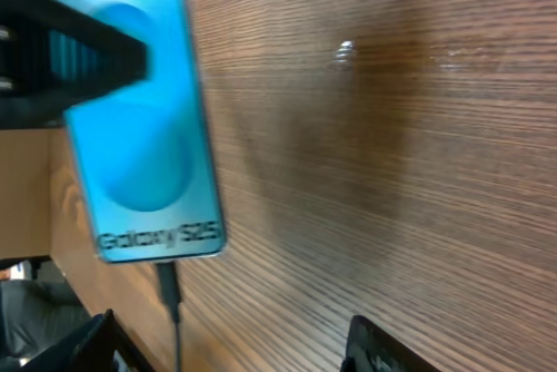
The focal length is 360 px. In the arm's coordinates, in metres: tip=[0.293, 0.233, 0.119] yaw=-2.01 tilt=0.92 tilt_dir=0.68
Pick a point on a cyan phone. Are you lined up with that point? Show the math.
Cyan phone: pixel (139, 128)
Going straight down, the gripper lands at: (433, 258)
Offset right in the image ≈ -0.088 m
Offset up in the image ≈ 0.062 m
Image right, in the arm's axes = (cos(yaw), sin(yaw)) = (cos(-2.01), sin(-2.01)) = (-0.425, -0.905)
Image up, in the arm's axes = (-sin(yaw), cos(yaw)) = (0.905, -0.425)
Move = offset right * image right + offset up * image up = -0.088 * (-0.425, -0.905) + 0.062 * (0.905, -0.425) = (0.094, 0.053) m
Target = tip + move = (0.293, 0.233) + (0.094, 0.053) = (0.387, 0.286) m
Distance to move = sqrt(0.094^2 + 0.053^2) = 0.108 m
Lined up (within 0.02 m)? 0.108 >= 0.02, so no
